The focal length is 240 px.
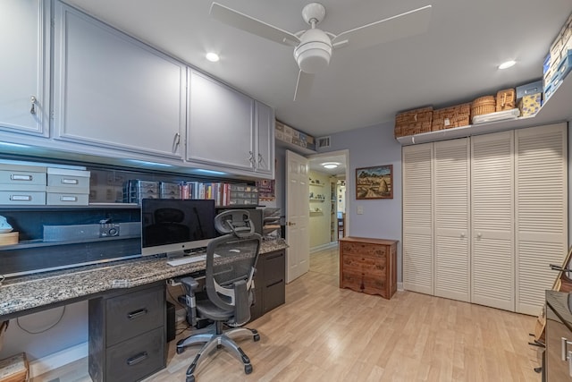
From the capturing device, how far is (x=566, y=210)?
8.16 feet

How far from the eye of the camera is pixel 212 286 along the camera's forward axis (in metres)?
1.69

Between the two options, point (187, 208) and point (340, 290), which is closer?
point (187, 208)

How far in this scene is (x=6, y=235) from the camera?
1.48 metres

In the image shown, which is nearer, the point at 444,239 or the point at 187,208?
the point at 187,208

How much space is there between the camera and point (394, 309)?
111 inches

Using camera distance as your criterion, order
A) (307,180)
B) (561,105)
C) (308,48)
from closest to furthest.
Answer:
1. (308,48)
2. (561,105)
3. (307,180)

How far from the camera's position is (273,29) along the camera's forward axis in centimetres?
136

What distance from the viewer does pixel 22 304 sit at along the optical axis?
46.7 inches

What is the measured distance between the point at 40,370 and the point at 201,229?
1.45m

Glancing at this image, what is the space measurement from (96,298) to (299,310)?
1996 millimetres

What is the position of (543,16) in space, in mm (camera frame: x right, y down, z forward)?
(1739, -1176, 1597)

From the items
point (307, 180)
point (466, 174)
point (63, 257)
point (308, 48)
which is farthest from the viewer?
point (307, 180)

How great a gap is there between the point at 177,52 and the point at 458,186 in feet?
11.6

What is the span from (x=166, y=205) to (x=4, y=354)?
1.37m

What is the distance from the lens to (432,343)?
2.15m

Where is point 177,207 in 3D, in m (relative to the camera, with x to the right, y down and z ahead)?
(-0.99, 0.15, 2.16)

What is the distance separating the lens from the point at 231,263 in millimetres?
1822

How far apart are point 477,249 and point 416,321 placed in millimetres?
1275

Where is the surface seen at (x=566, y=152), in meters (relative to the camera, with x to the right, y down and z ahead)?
(2.95, -0.40, 2.49)

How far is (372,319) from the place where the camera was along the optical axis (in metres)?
2.59

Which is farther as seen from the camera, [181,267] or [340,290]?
[340,290]

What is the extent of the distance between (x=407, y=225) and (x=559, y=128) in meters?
1.87
